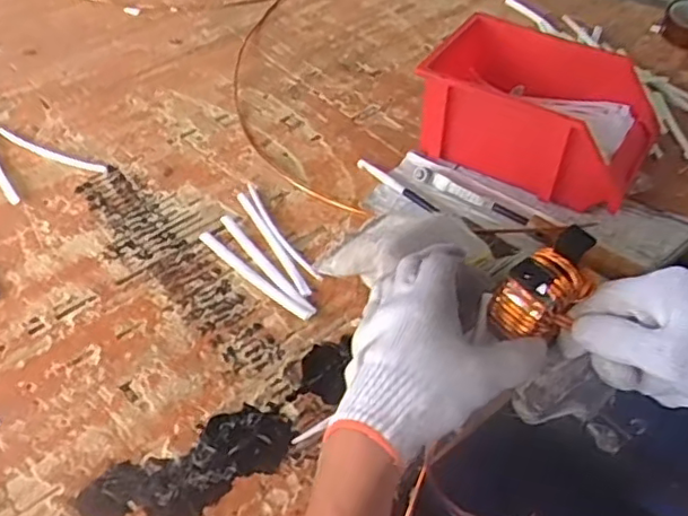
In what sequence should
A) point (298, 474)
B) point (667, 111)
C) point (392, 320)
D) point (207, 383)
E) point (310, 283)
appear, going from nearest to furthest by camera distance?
point (392, 320)
point (298, 474)
point (207, 383)
point (310, 283)
point (667, 111)

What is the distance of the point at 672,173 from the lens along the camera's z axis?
75.2cm

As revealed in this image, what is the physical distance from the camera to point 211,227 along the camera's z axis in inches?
29.00

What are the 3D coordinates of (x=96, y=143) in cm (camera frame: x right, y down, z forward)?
(-30.2, -13.9, 83.6)

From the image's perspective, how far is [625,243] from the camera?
0.69 metres

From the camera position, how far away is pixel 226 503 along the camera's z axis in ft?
1.74

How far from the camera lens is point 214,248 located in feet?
2.34

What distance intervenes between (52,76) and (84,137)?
166 mm

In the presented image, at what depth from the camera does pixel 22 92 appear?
911 millimetres

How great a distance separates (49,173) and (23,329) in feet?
0.75

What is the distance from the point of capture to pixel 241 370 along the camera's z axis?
0.61 metres

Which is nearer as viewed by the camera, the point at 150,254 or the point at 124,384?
the point at 124,384

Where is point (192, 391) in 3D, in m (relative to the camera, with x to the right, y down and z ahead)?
(-0.133, 0.117, 0.600)

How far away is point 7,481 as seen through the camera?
54.7cm

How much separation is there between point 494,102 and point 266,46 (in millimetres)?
420

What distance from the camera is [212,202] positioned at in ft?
2.52

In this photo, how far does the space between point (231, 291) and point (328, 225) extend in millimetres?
133

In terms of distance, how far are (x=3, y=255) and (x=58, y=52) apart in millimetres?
407

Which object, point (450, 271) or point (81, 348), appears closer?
point (450, 271)

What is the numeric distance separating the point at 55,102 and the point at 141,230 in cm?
28.7

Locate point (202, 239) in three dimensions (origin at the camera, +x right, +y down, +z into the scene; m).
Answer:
(-0.150, -0.019, 0.723)

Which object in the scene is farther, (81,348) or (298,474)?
(81,348)

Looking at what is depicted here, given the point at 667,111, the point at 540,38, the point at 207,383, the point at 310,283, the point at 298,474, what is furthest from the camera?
the point at 667,111
